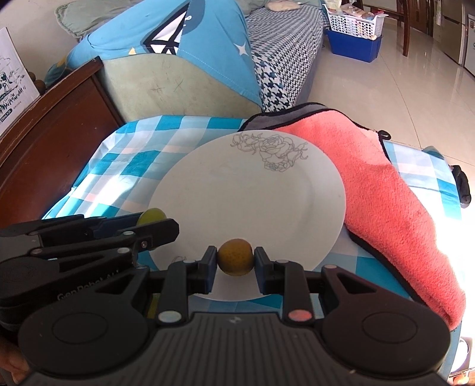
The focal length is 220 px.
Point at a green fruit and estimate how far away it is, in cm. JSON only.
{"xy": [151, 215], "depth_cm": 16.9}
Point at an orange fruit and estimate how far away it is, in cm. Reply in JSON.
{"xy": [236, 257], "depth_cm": 13.2}
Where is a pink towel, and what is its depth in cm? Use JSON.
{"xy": [386, 202], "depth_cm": 15.7}
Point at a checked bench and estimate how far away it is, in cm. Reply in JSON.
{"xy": [134, 157], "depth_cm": 34.4}
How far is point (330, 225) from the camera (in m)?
0.170
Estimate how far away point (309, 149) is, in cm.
22.9
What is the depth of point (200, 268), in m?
0.100
